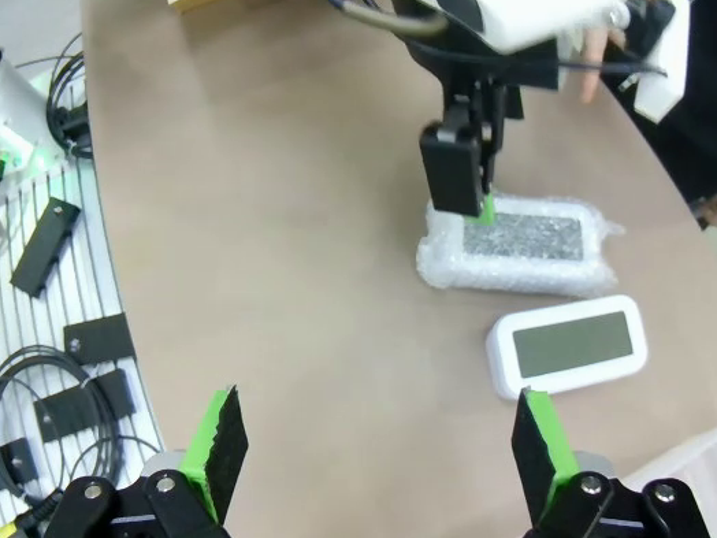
Q: what depth is point x=571, y=497 at
Give it in centimetres. A rough figure will do.
A: 9cm
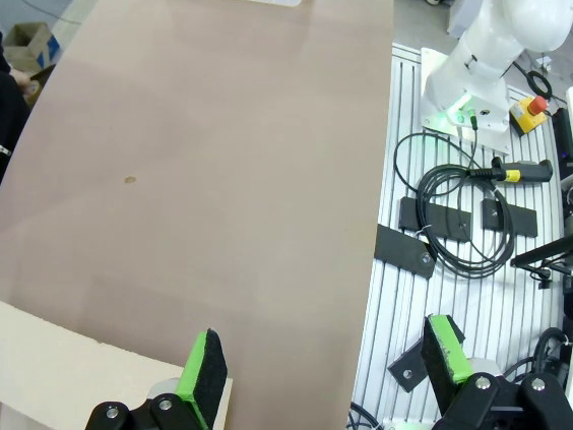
Q: what depth is point x=167, y=332 at
Give it in centimetres. A rough figure will do.
A: 44cm
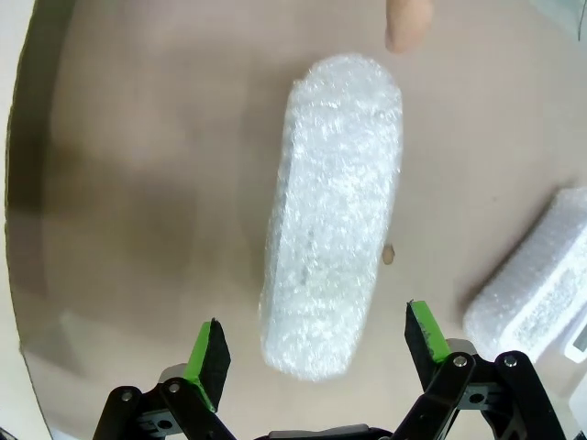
Q: what depth is point x=44, y=65 at
Give it in centimetres. A rough figure will do.
A: 19cm
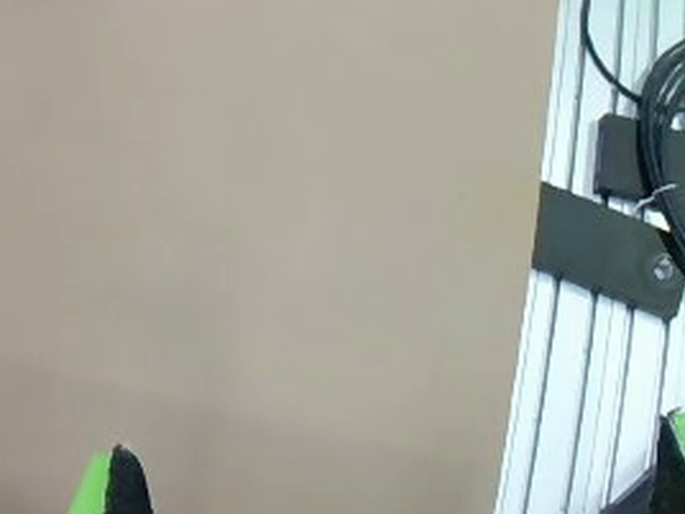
Q: what depth is point x=415, y=67 at
Give it in centimetres. A rough figure will do.
A: 52cm
